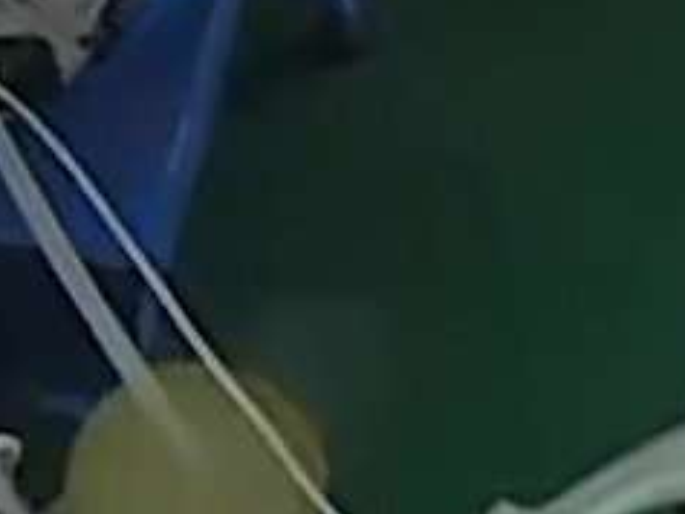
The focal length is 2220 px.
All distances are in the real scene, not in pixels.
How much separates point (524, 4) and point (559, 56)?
0.060 m

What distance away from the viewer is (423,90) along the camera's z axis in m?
1.636

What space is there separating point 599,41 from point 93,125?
29.24 inches

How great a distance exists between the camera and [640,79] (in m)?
1.700

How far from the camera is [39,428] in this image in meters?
1.279

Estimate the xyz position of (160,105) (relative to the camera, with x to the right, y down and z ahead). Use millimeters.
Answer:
(-83, -69, 1004)

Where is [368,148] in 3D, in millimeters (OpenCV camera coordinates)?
(19, -79, 1632)

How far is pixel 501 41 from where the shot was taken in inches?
64.34

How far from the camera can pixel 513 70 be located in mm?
1649

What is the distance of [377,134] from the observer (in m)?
1.640

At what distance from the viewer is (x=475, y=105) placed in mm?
1665

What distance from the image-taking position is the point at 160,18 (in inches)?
38.09

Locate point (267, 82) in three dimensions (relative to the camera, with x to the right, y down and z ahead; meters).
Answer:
(-0.053, -0.125, 1.581)

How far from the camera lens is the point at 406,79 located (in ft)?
5.368
